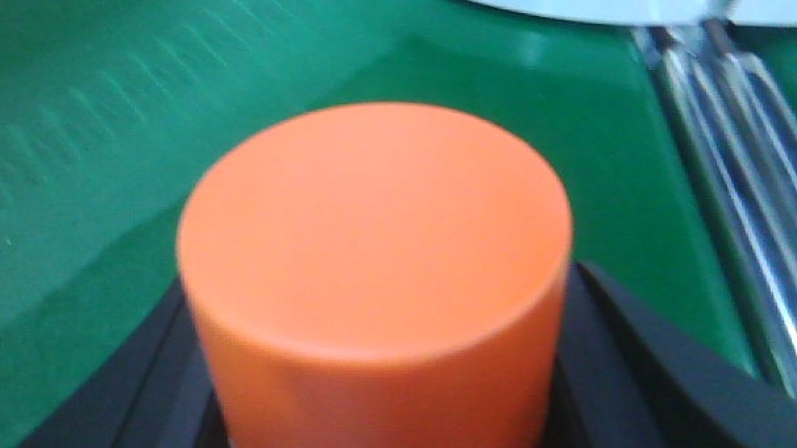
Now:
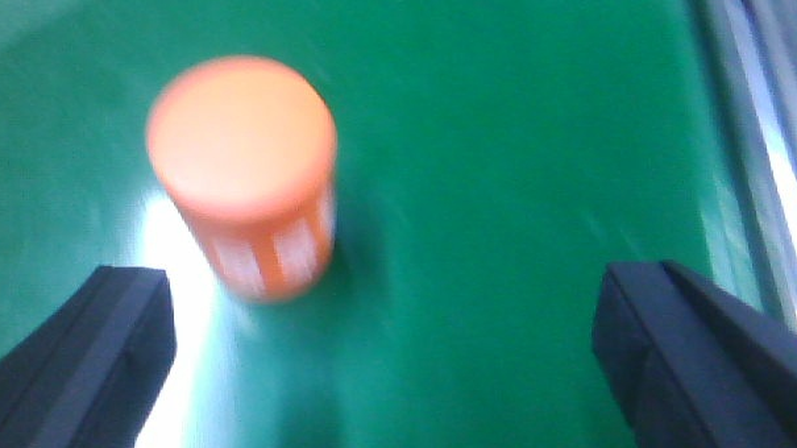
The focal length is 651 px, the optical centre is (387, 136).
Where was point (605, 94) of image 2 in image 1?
[621, 284]
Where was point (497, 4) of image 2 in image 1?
hidden
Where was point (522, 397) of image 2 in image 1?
out of view
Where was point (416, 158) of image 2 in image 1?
hidden
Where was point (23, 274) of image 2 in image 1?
hidden
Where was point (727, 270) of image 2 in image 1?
hidden
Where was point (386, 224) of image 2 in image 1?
hidden
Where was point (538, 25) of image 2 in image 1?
hidden
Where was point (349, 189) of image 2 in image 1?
hidden
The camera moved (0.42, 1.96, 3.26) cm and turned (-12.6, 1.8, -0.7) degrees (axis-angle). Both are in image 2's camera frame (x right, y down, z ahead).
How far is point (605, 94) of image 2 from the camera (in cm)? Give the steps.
In image 1: (621, 284)
Lens distortion: small
Without the rotation = (621, 284) rotated by (12.6, -1.8, 0.7) degrees = (592, 140)
Shift in y = 140 - 94 = 46 px
Pixels from centre = 140 - 136 = 4 px
Depth = (focal length × move down - pixels from centre × move ahead) / shift = (651 × 1.96 - 4 × 3.26) / 46 = (1275.96 - 13.04) / 46 = 1262.92 / 46 = 27.5 cm
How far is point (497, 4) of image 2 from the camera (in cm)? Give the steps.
In image 1: hidden, so can't triangulate
Estimated depth ≈ 30.3 cm
